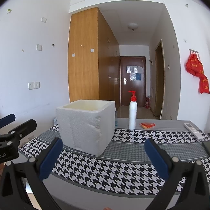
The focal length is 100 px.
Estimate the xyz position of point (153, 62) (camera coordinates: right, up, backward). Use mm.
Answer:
(1600, 1417, -2780)

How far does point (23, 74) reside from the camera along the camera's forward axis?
32.01 inches

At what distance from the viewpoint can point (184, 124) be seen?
468 mm

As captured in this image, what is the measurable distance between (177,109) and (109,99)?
1487 mm

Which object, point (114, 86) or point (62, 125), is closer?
point (62, 125)

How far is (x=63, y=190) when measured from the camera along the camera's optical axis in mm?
162

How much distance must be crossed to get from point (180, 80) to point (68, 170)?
61.99 inches

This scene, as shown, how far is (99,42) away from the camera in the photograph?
145.2cm

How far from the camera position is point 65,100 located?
65.19 inches

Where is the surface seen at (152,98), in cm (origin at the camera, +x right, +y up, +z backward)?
(163.7, 22.8, -312.2)

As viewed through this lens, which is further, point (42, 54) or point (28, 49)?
point (42, 54)

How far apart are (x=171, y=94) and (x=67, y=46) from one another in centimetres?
208.1

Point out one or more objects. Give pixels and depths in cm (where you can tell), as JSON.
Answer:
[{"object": "small orange-red packet", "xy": [147, 125], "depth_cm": 48.8}, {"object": "remote", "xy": [194, 131]}]

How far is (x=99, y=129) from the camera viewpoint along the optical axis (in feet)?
0.944

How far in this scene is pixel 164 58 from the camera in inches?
67.70

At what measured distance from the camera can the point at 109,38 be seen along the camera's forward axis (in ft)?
6.731

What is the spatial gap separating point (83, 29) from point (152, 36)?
2.299 metres

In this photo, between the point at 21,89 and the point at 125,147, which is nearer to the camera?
the point at 125,147
